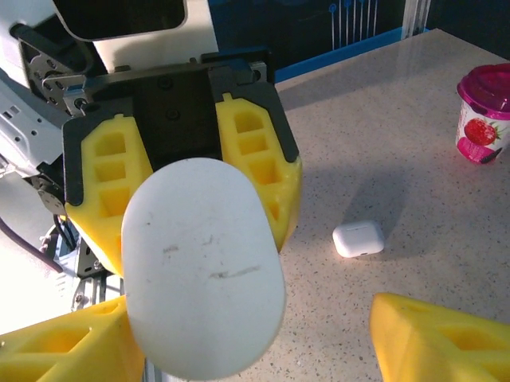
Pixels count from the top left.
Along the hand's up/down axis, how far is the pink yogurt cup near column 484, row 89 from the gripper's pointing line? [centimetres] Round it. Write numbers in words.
up by two centimetres
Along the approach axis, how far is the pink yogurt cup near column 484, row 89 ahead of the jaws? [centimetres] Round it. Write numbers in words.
thirty-three centimetres
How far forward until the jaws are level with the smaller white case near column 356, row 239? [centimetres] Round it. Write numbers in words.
twenty-five centimetres
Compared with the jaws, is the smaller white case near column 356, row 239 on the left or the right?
right
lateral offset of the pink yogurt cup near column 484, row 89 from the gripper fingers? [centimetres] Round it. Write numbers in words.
right by twenty-eight centimetres
